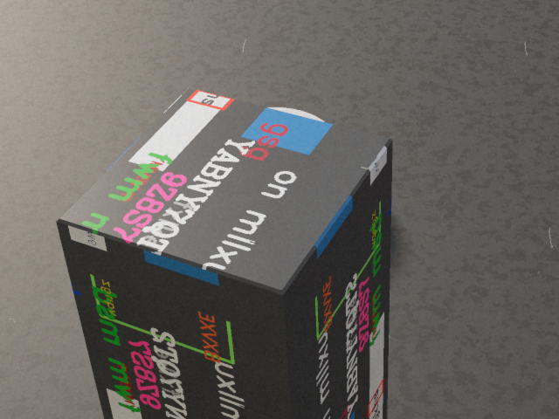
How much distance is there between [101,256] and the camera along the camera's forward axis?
31.3 centimetres

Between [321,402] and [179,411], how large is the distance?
0.046 metres

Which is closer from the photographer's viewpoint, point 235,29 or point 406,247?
point 406,247

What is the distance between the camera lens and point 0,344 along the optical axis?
55.7cm

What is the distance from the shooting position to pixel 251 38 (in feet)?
2.546

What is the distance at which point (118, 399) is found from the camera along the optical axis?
1.175ft

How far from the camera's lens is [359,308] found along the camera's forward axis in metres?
0.350

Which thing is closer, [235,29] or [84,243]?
[84,243]

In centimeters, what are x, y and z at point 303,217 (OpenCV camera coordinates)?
(0.7, 0.2, 30.7)

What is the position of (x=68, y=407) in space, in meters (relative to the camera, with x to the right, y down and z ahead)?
(-0.102, 0.096, 0.523)

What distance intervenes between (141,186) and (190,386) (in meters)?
0.064

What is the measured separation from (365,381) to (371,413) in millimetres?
24

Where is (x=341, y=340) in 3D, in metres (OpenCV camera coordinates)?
(0.019, 0.041, 0.341)

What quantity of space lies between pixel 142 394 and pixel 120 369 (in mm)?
11

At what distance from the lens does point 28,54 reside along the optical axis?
775 mm

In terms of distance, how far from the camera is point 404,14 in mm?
791

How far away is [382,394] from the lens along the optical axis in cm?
40.5

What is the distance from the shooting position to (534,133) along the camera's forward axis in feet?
2.203

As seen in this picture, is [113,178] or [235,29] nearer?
[113,178]

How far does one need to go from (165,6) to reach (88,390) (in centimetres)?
37.7

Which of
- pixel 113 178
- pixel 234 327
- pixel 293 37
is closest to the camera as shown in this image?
pixel 234 327

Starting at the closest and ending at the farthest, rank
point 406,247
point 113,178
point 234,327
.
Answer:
point 234,327 → point 113,178 → point 406,247

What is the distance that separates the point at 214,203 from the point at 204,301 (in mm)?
30
